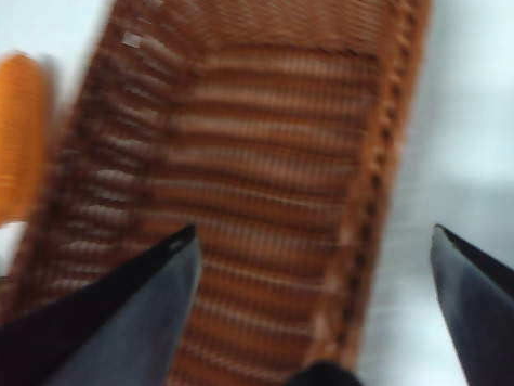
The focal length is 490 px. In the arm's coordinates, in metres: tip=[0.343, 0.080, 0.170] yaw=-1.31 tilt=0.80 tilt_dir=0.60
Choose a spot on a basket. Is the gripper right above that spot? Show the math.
Basket: pixel (265, 134)
Spot straight below the gripper: (406, 300)
Gap right in the picture ≈ -0.080 m
Gap up in the picture ≈ 0.098 m
Picture right, in the arm's axes = (cos(yaw), sin(yaw)) = (cos(-1.31), sin(-1.31)) = (0.258, -0.966)
Picture up, in the arm's axes = (-sin(yaw), cos(yaw)) = (0.966, 0.258)
Move = gap right × picture right + gap up × picture up = -0.080 × (0.258, -0.966) + 0.098 × (0.966, 0.258) = (0.074, 0.103) m
New position = tip + move = (0.343, 0.080) + (0.074, 0.103) = (0.417, 0.183) m
Distance to move = √(0.074² + 0.103²) = 0.127 m
Lined up (within 0.02 m)? 0.127 ≥ 0.02, so no
